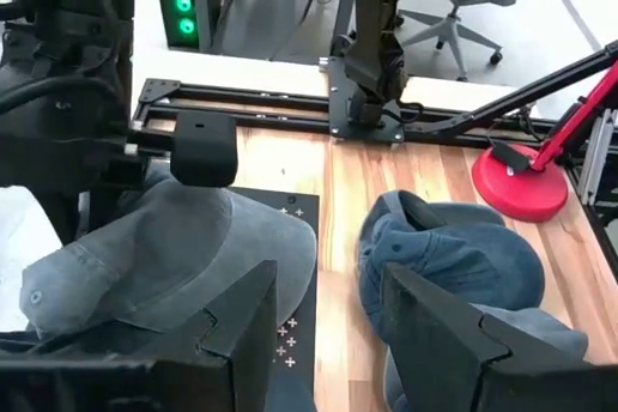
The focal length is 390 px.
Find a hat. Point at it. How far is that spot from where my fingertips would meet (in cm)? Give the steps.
Where the fingertips would meet: pixel (333, 286), depth ~ 11.0 cm
Hat: pixel (139, 274), depth ~ 25.9 cm
Ahead = object depth - fingertip depth = 25.9 - 11.0 = 14.9 cm
Right of the fingertips ~ -11.6 cm
Down from the fingertips ~ 1.9 cm
Distance = sqrt(ahead**2 + right**2 + down**2) = sqrt(14.9**2 + (-11.6)**2 + 1.9**2) = 19.0 cm
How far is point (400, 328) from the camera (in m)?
0.091
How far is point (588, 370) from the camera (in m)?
0.041
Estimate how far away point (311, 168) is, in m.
0.630
